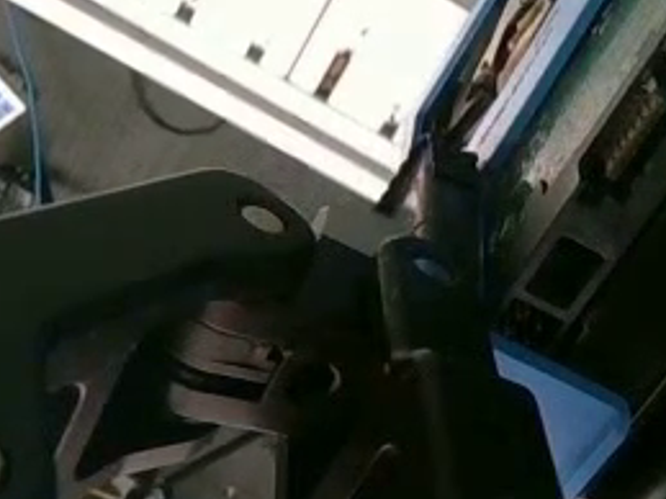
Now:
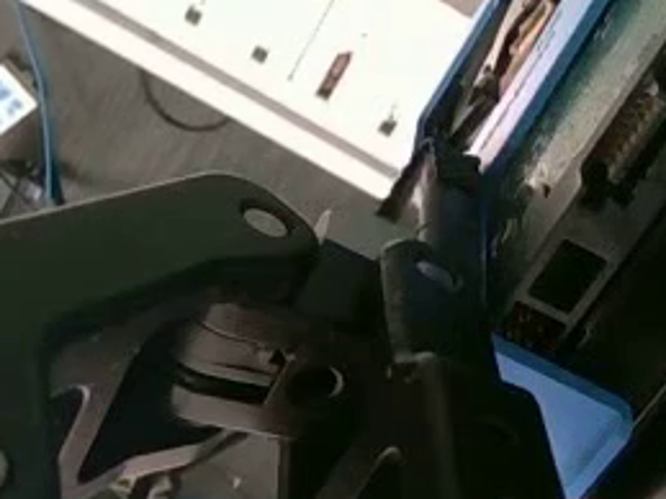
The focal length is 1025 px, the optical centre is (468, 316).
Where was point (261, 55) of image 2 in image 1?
[256, 53]
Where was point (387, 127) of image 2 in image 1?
[387, 130]
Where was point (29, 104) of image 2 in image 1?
[18, 107]
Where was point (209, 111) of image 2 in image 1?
[203, 114]
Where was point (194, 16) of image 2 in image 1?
[186, 13]
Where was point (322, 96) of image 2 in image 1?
[320, 96]
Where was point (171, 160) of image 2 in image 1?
[163, 164]
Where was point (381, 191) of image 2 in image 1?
[378, 192]
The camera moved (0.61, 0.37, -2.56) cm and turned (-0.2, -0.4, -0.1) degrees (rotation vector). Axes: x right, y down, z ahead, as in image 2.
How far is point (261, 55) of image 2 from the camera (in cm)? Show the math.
Same point in image 1: (256, 53)
Lens distortion: small
With the camera's turn undone = (256, 53) rotated by (0.2, 0.4, 0.1) degrees = (264, 49)
Parallax in y = 49 − 55 = -6 px, too small to triangulate
Estimated depth ≈ 56.1 cm
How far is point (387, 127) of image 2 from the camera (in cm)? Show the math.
Same point in image 1: (387, 130)
Lens distortion: small
With the camera's turn undone = (387, 130) rotated by (0.2, 0.4, 0.1) degrees = (394, 126)
Parallax in x = 394 − 387 = 7 px, too small to triangulate
Estimated depth ≈ 58.2 cm
